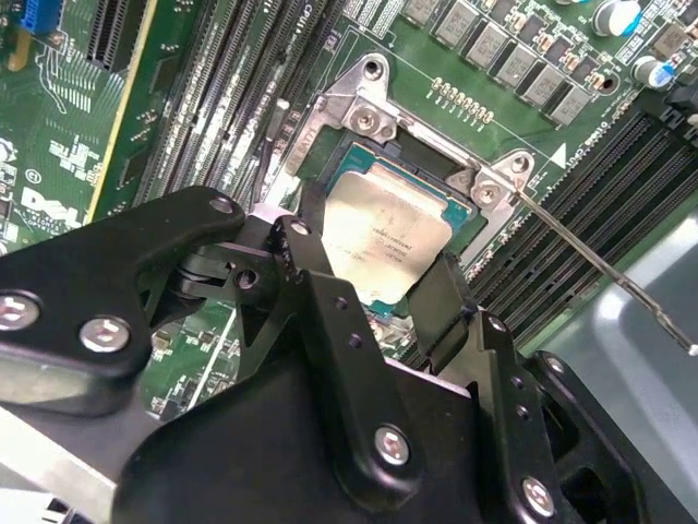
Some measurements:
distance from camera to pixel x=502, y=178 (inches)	5.5
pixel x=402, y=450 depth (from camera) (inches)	2.4
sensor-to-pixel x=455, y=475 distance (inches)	2.8
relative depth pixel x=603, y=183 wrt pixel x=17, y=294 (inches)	3.4
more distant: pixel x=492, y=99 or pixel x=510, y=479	pixel x=492, y=99
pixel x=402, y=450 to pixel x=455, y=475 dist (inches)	0.6
